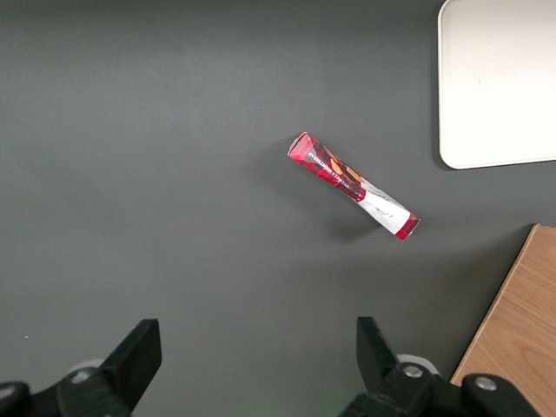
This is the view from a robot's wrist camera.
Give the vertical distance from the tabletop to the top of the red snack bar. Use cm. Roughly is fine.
11
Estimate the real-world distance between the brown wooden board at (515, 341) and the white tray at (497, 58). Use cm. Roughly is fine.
45
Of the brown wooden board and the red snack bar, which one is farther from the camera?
brown wooden board
